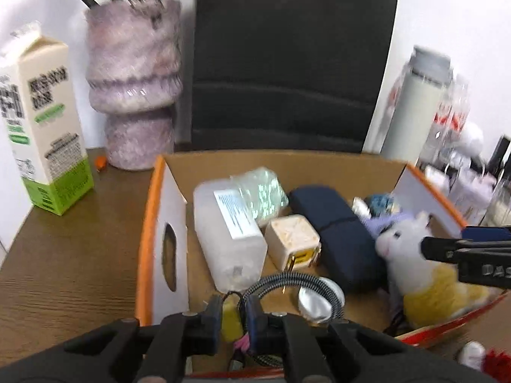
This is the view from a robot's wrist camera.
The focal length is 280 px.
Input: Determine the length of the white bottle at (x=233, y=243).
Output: ~9.8 centimeters.
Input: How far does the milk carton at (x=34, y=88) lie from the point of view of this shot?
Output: ~19.8 centimeters.
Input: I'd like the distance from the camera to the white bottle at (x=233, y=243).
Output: ~20.6 centimeters.
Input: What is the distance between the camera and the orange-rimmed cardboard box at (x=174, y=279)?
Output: ~21.7 centimeters.
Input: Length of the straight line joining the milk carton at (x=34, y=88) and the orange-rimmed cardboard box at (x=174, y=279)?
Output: ~23.4 centimeters.
